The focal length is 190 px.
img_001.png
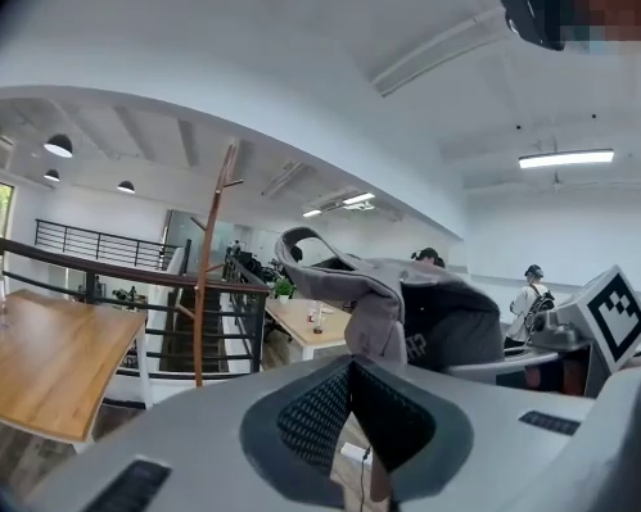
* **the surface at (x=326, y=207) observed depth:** 5.2 m.
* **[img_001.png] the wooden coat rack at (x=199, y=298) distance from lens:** 0.8 m.
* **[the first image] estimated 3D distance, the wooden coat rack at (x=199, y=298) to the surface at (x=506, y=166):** 4.0 m.
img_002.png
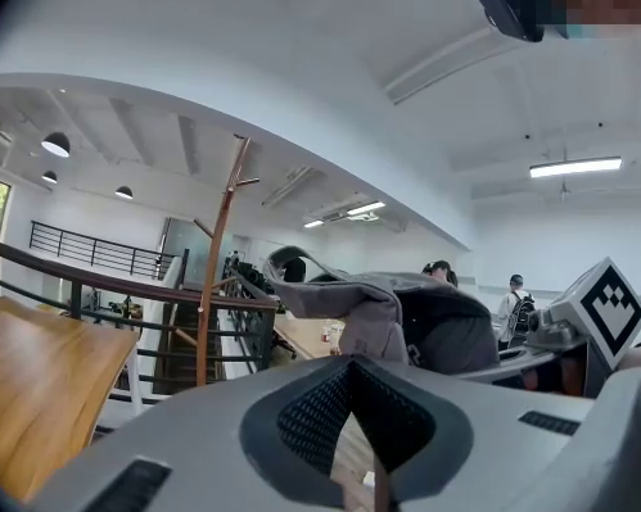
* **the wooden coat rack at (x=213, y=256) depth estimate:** 0.6 m.
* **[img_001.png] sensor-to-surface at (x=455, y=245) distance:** 3.2 m.
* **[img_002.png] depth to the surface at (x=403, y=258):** 4.2 m.
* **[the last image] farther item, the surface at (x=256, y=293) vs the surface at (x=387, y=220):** The surface at (x=387, y=220).
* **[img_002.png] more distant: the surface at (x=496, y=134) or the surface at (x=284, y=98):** The surface at (x=496, y=134).
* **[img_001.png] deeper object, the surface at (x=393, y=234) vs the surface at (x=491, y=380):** The surface at (x=393, y=234).
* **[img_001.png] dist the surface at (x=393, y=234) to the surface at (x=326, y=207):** 1.9 m.
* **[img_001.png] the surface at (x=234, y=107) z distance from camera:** 1.2 m.
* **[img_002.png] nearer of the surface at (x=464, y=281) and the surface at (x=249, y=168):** The surface at (x=464, y=281).
